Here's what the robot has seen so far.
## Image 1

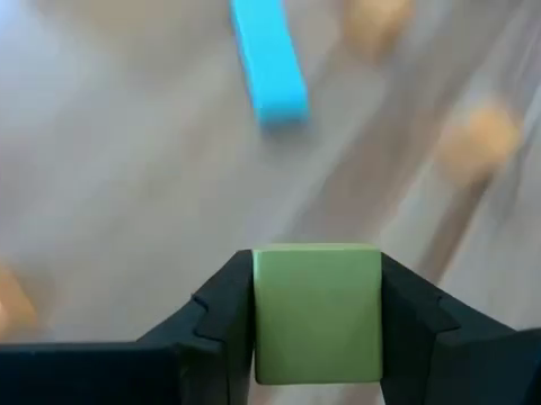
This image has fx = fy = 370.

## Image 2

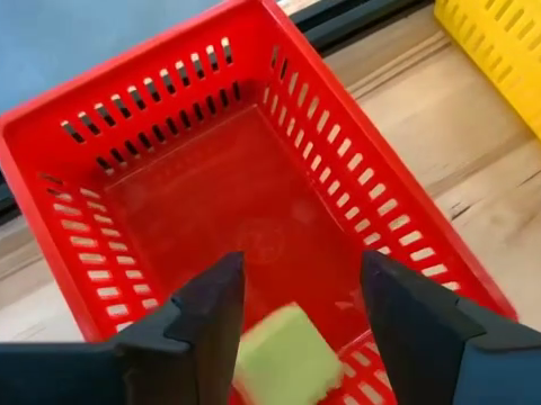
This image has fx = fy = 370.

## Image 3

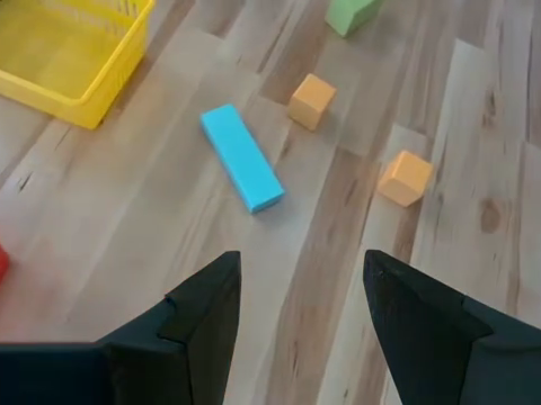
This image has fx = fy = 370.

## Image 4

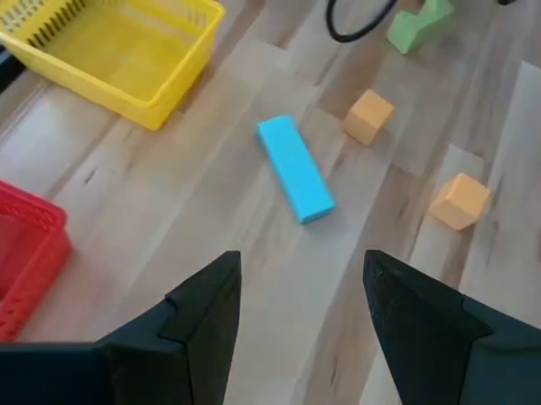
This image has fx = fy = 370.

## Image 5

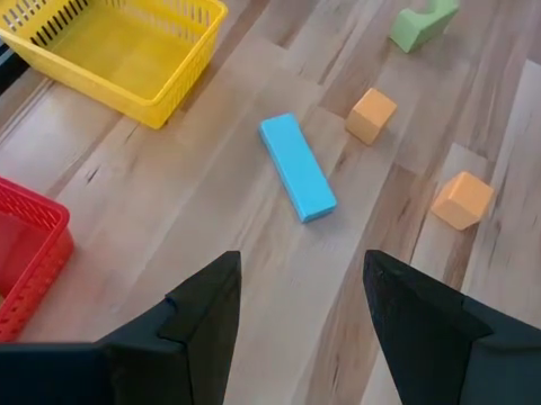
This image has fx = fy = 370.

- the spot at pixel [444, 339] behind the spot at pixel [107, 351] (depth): 0.029 m.
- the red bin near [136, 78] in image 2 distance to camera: 0.140 m.
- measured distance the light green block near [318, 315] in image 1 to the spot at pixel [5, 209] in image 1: 0.164 m.
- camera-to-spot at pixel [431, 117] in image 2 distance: 0.190 m.
